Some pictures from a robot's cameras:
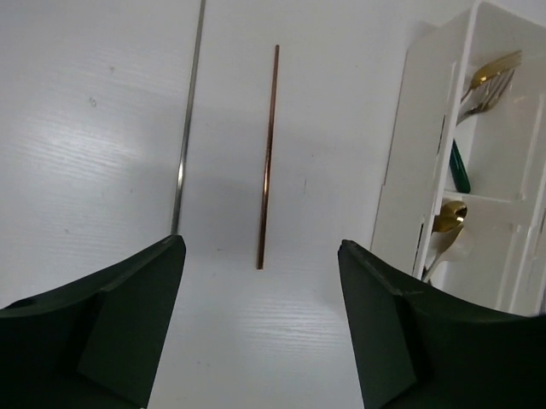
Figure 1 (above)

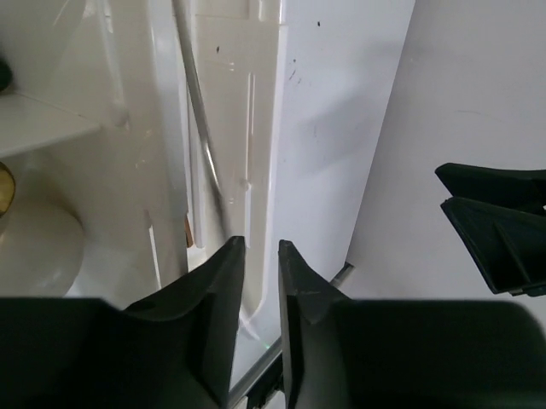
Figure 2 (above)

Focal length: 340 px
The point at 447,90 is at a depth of 53.4 centimetres.
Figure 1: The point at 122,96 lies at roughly 29.3 centimetres from the camera.
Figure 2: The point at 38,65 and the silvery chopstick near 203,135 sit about 11.4 centimetres from each other.
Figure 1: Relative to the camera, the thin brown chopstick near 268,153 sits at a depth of 34.4 centimetres.
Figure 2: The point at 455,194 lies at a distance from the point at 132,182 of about 26.2 centimetres.
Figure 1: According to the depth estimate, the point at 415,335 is 7.0 centimetres from the camera.
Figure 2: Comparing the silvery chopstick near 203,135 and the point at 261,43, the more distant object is the silvery chopstick near 203,135.
